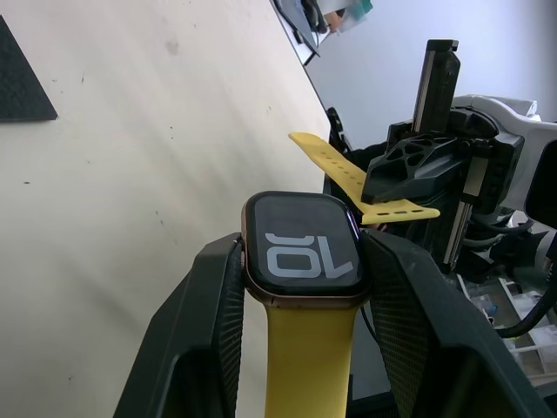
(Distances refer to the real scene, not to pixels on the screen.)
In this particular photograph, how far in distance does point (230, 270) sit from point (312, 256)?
0.024 meters

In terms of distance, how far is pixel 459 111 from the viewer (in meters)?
0.166

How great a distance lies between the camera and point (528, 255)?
31.5 cm

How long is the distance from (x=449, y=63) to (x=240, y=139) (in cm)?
15.5

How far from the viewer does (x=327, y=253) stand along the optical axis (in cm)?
9.4

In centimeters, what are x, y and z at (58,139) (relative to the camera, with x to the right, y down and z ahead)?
(-8.6, -2.7, 13.4)

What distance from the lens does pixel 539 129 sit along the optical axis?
15.9 cm

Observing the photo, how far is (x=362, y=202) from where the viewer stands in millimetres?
122

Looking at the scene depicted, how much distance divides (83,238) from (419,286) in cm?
11.9

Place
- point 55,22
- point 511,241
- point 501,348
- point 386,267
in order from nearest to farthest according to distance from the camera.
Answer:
point 501,348, point 386,267, point 55,22, point 511,241

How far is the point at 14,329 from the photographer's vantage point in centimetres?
10.1

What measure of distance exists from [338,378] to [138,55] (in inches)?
7.61

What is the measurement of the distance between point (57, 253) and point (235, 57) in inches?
10.25

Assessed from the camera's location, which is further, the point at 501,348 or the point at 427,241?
the point at 427,241

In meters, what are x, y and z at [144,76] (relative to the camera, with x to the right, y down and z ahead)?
(-0.076, -0.075, 0.193)

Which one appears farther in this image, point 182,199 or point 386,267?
point 182,199

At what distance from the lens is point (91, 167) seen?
0.143 metres

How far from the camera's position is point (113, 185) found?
5.85 inches

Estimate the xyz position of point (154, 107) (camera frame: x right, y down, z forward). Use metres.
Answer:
(-0.069, -0.056, 0.190)

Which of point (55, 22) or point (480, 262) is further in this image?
point (480, 262)

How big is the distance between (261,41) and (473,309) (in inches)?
16.54

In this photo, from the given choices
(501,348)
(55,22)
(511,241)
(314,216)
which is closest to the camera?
(501,348)

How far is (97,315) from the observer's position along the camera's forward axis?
0.123 meters
